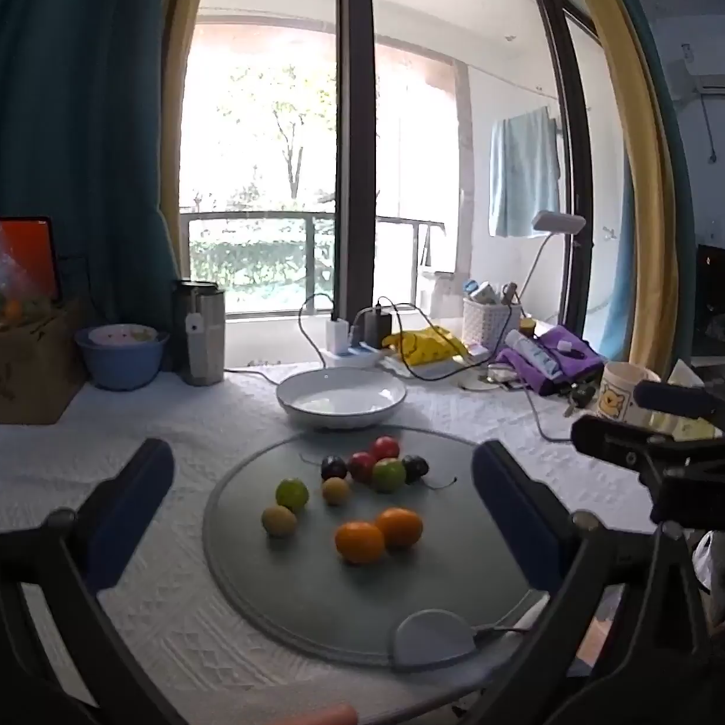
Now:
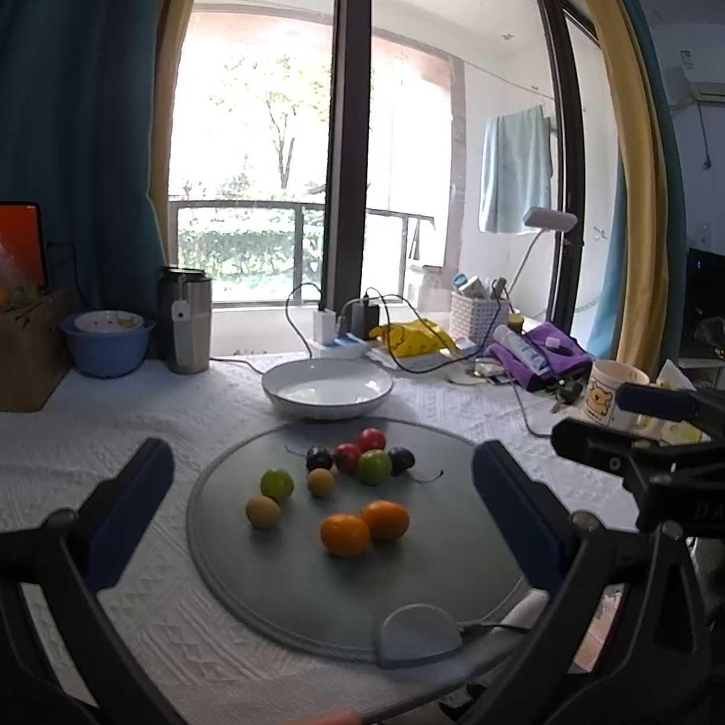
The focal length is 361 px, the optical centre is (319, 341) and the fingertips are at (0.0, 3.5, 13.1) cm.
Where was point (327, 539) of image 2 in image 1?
[342, 546]
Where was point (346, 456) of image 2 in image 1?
[361, 464]
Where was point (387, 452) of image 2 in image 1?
[401, 460]
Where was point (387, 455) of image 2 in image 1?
[401, 462]
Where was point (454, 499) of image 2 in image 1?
[467, 505]
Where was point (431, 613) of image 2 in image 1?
[445, 618]
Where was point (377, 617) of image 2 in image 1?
[392, 622]
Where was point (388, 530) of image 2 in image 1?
[402, 537]
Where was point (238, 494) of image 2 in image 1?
[254, 503]
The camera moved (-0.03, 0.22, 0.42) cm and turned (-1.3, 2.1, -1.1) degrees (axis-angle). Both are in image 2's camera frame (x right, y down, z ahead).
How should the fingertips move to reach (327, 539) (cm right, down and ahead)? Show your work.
In image 1: (342, 546)
Lens distortion: too large to triangulate
Estimated depth ≈ 22.6 cm
Right of the camera ≈ 0.6 cm
Down from the camera ≈ 13.9 cm
From the fingertips = (right, down, depth) - fingertips = (0.6, 13.9, 22.6) - (0.0, 3.5, 13.1) = (0.6, 10.4, 9.5) cm
Between the fingers? no
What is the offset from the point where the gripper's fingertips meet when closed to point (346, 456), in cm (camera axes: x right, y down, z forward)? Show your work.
In image 1: (361, 464)
Lens distortion: small
Without the rotation = (361, 464) rotated by (1.3, -2.1, 1.1) degrees = (345, 455)
Shift in x = 345 - 346 = -1 px, too small to triangulate
Estimated depth ≈ 32.7 cm
Right of the camera ≈ 2.6 cm
Down from the camera ≈ 10.8 cm
From the fingertips = (right, down, depth) - fingertips = (2.6, 10.8, 32.7) - (0.0, 3.5, 13.1) = (2.6, 7.3, 19.6) cm
Between the fingers? no
